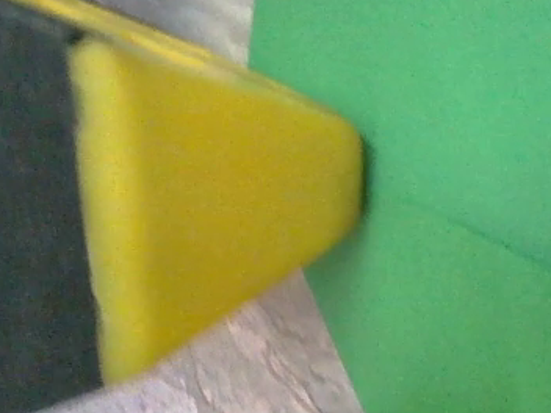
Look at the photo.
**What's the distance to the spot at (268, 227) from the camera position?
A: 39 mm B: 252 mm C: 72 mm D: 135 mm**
C

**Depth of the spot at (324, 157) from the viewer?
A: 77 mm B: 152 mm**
A

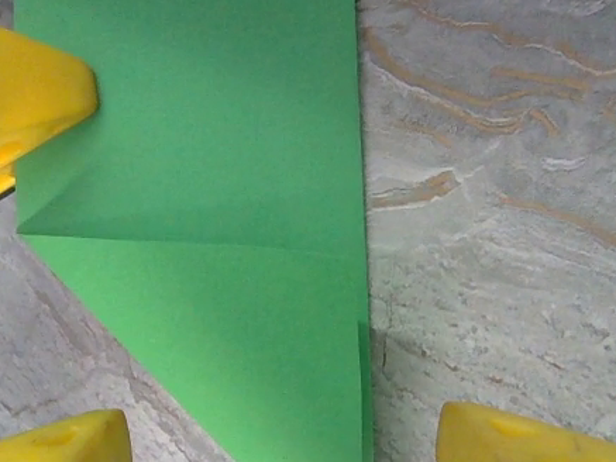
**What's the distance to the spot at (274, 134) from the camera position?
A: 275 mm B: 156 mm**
B

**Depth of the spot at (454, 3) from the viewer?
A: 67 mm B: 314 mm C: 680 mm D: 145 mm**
D

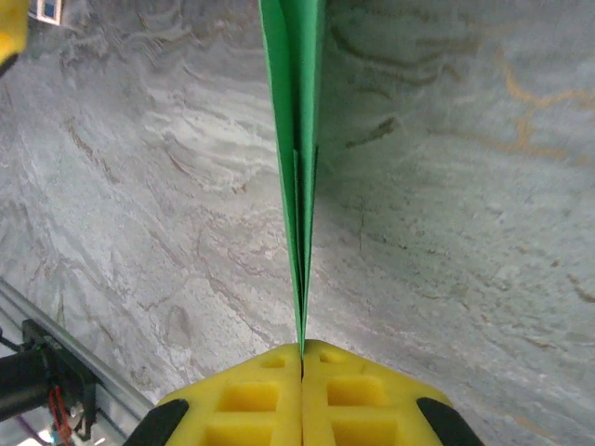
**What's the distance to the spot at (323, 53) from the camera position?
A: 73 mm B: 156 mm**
B

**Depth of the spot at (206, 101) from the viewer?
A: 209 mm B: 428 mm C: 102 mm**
A

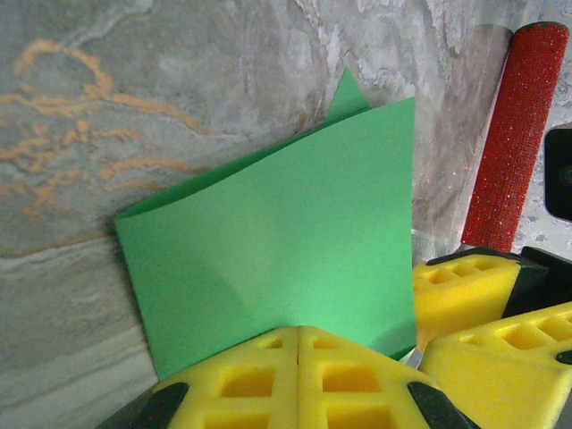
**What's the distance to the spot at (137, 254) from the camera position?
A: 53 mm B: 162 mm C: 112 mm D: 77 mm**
A

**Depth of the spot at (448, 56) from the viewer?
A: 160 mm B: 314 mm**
A

